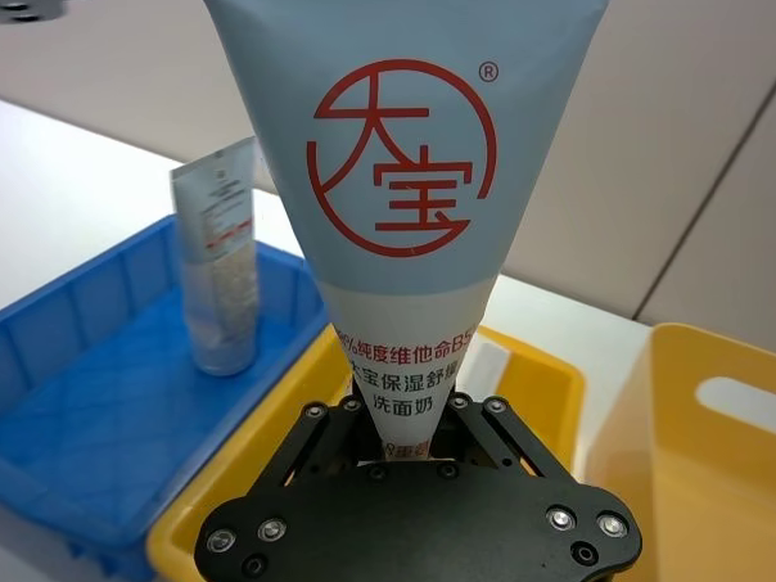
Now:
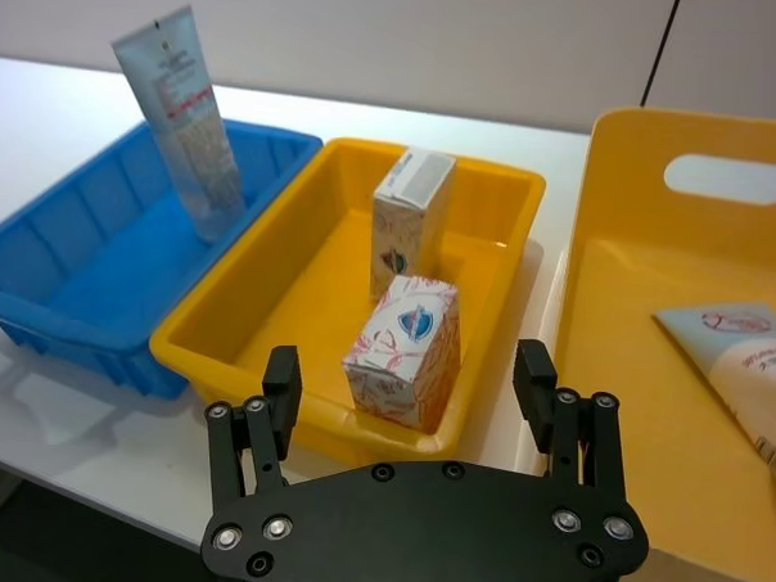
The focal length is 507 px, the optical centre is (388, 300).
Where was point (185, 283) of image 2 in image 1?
[195, 452]
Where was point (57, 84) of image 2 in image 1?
[55, 143]
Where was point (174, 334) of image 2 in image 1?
[177, 532]
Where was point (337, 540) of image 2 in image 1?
on the gripper
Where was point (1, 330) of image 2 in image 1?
out of view
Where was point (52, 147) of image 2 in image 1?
[38, 216]
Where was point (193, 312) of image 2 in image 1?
[201, 497]
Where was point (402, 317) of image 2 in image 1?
hidden
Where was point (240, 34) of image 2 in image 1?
hidden
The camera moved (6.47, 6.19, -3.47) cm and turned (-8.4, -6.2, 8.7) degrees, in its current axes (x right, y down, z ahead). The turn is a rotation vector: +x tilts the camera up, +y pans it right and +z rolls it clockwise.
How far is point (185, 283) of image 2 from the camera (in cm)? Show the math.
Same point in image 1: (195, 452)
Lens distortion: small
With the camera's turn undone = (195, 452) rotated by (8.4, 6.2, -8.7) degrees = (279, 392)
Shift in y = 392 − 283 = 109 px
Pixels from centre = 392 − 300 = 92 px
Depth = (focal length × move down − pixels from centre × move ahead) ÷ shift = (507 × 6.19 − 92 × (-3.47)) ÷ 109 = (3138.33 − (-319.24)) ÷ 109 = 3457.57 ÷ 109 = 31.7 cm
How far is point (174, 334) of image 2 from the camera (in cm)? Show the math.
Same point in image 1: (177, 532)
Lens distortion: small
With the camera's turn undone = (177, 532) rotated by (8.4, 6.2, -8.7) degrees = (277, 464)
Shift in y = 464 − 334 = 130 px
Pixels from centre = 464 − 300 = 164 px
Depth = (focal length × move down − pixels from centre × move ahead) ÷ shift = (507 × 6.19 − 164 × (-3.47)) ÷ 130 = (3138.33 − (-569.08)) ÷ 130 = 3707.41 ÷ 130 = 28.5 cm
